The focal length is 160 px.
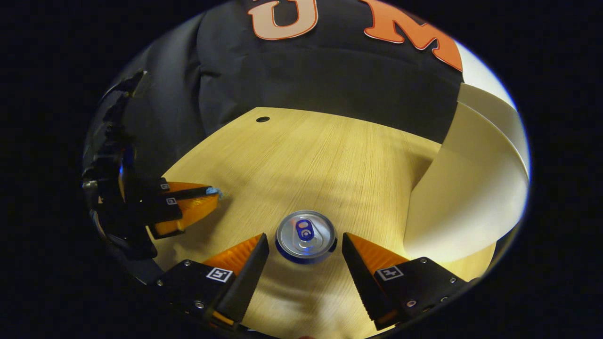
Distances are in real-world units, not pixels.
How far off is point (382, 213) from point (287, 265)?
0.179 metres

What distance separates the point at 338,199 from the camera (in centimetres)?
26.1

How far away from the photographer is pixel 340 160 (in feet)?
1.090

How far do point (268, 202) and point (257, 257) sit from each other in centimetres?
15.8

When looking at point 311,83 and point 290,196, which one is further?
point 311,83

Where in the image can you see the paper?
[216, 191]

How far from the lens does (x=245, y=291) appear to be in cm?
7.3

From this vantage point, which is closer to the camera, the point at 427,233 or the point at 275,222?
the point at 427,233

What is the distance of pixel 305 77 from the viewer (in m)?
0.433

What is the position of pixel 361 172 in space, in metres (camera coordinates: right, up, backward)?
(0.128, 0.029, -0.305)

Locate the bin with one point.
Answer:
[466,188]

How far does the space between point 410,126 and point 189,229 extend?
0.719m

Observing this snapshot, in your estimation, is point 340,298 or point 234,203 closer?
point 340,298

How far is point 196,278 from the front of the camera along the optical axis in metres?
0.057

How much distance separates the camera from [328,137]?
0.406m

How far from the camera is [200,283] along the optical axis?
0.053m

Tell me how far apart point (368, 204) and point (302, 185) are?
0.411ft

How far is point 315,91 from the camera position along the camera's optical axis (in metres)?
0.472

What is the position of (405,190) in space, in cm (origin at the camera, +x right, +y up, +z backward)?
(21.5, -1.4, -26.3)
